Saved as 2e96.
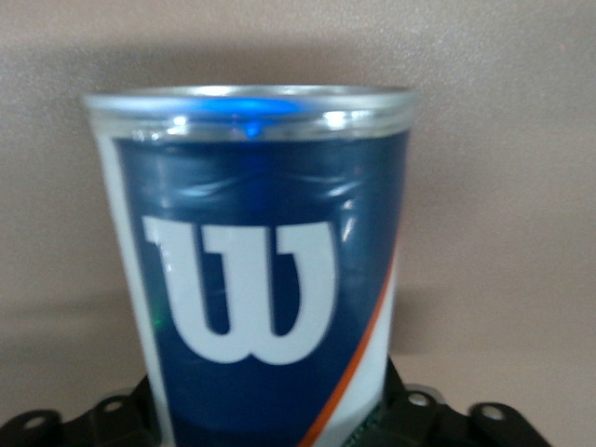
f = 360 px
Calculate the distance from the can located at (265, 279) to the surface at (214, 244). 0.7 in
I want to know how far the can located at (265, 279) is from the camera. 4.0 in
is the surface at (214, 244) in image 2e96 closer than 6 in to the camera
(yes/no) yes
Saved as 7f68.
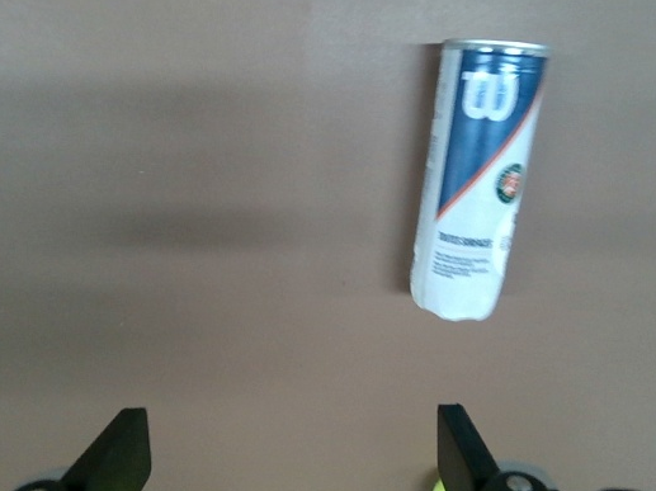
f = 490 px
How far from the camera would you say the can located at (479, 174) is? 13.9 in
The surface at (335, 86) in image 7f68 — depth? 15.2 in
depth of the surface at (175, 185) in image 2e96 3.9 in
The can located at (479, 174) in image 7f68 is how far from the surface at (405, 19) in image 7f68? 5.2 in
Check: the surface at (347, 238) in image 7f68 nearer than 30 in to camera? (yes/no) yes
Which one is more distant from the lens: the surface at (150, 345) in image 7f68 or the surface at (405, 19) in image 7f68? the surface at (150, 345) in image 7f68
